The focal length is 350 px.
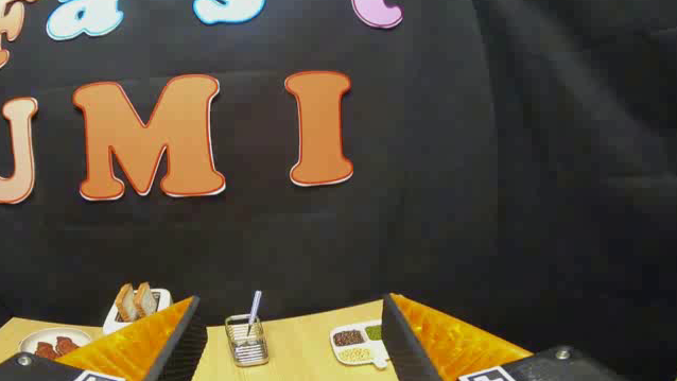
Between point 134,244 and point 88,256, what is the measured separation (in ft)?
0.457

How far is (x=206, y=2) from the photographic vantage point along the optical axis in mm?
676

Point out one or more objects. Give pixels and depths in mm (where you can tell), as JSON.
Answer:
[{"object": "white divided dish", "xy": [358, 345], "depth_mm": 657}, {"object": "small wire holder", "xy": [246, 342]}]

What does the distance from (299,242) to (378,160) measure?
0.290 metres

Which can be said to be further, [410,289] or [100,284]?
[410,289]

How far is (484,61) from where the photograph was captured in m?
0.900

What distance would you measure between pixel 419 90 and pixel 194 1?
0.626m

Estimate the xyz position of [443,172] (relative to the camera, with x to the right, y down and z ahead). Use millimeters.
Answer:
(274, -49, 882)

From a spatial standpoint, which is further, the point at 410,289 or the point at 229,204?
the point at 410,289

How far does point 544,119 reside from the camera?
77.9cm

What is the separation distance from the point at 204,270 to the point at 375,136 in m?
0.544

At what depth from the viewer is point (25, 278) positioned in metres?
0.630

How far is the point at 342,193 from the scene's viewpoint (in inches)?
32.17

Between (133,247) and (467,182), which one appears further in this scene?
(467,182)

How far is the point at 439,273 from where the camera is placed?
91.7cm

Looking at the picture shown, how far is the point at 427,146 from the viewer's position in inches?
34.07

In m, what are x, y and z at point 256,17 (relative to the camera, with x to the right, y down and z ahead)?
(-0.187, -0.470, 0.715)

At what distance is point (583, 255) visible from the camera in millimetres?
710
